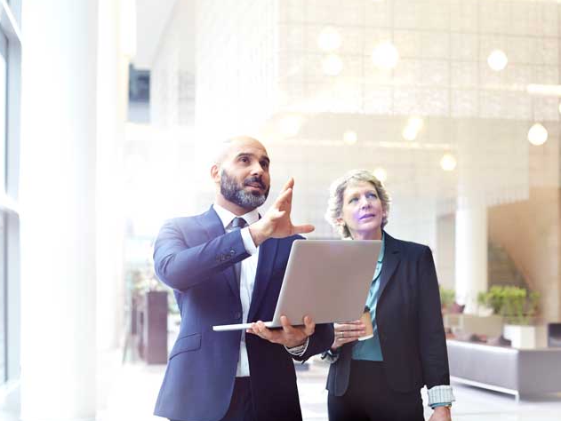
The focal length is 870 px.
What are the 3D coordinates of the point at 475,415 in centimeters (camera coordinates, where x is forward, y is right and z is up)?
(796, 178, -188)

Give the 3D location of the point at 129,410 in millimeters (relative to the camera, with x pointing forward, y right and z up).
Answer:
(7932, -1386, -1839)

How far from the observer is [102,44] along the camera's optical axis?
47.0 feet

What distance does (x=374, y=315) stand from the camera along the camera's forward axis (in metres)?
2.80

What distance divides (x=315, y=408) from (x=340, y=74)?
454cm

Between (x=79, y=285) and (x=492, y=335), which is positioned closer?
(x=79, y=285)

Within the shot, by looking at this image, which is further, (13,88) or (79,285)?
(13,88)

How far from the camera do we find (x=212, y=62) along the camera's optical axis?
1209 centimetres

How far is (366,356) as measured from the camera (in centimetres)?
277

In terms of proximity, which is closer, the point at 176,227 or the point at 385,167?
the point at 176,227

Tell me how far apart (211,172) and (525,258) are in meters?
14.0

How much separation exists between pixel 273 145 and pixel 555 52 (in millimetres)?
3700

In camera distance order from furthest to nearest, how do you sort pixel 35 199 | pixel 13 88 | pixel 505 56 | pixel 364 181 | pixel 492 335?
pixel 492 335
pixel 505 56
pixel 13 88
pixel 35 199
pixel 364 181

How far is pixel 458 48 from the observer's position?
11.0 m

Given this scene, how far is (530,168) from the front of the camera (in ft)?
40.1

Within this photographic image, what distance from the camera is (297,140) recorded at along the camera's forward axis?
37.1 feet

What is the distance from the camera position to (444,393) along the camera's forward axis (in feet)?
8.86

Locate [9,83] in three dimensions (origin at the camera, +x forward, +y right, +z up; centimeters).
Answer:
(922, -290, 136)

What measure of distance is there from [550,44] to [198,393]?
9651mm

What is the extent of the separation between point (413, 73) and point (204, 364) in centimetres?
917

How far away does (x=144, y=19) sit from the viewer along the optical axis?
1580 cm

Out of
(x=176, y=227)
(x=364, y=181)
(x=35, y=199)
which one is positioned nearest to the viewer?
(x=176, y=227)

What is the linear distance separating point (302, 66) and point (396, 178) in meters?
2.37
